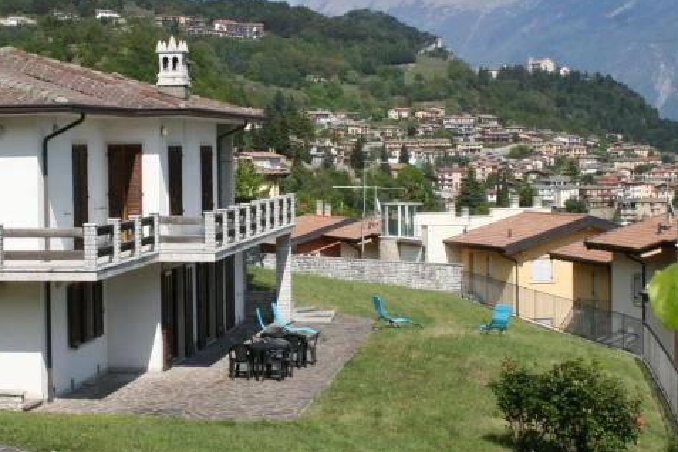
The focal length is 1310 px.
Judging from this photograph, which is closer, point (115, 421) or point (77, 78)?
point (115, 421)

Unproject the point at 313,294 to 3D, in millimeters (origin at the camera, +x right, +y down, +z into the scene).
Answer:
(-866, 2299, 43662)

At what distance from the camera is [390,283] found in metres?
57.0

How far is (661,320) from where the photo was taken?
2.82 m

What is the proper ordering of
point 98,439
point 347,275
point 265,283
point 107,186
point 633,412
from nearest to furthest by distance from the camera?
point 98,439 → point 633,412 → point 107,186 → point 265,283 → point 347,275

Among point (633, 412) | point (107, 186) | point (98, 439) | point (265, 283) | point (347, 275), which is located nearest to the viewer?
point (98, 439)

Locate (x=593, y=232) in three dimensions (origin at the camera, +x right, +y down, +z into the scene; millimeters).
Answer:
(10507, 268, 55651)

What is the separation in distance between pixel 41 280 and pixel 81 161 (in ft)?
12.3

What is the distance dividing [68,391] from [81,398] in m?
0.65

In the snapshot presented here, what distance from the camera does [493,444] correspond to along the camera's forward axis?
21.2m

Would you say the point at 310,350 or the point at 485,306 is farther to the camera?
the point at 485,306

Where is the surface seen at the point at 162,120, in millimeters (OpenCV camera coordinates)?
(-3683, -2217, 27114)

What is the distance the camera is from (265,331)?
2829 cm

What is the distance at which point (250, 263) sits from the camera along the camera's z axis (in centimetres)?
5431

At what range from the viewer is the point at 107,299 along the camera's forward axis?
2654 cm

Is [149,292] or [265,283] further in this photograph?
[265,283]

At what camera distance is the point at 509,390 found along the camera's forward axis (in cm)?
2023

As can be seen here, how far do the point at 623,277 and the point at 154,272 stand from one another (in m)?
24.2

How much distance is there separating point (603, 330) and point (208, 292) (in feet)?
62.5

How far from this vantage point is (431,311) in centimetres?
4456

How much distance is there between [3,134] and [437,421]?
907 centimetres

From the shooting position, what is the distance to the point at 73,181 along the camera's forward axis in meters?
24.0

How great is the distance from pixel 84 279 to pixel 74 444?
593cm
